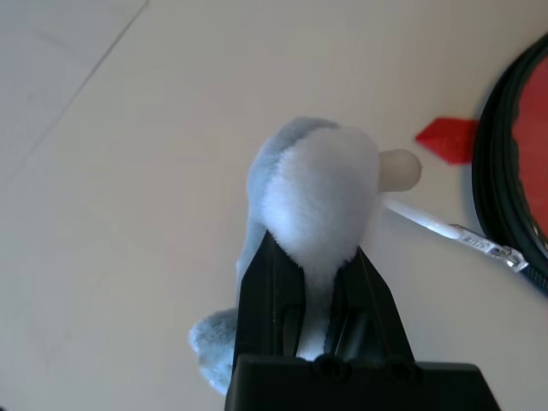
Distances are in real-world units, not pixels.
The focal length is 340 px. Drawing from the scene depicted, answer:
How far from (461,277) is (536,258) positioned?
3.1 centimetres

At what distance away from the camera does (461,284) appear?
0.162m

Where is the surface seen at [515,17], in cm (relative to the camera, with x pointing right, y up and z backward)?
(13.2, 10.4, -18.3)

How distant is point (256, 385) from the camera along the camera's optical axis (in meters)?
0.057

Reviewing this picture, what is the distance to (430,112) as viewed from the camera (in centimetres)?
18.7

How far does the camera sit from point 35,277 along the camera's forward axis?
0.258m

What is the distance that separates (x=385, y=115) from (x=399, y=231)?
69mm

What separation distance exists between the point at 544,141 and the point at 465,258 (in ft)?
0.219

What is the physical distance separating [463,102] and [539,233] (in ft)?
0.254

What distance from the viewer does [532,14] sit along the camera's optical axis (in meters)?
0.182

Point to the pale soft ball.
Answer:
[313,192]

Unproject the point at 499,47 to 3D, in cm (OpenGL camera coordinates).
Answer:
(12.3, 8.7, -18.3)

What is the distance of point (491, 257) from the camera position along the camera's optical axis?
16.0 cm

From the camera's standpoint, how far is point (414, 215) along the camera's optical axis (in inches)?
6.95

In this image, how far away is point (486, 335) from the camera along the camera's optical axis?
0.153m
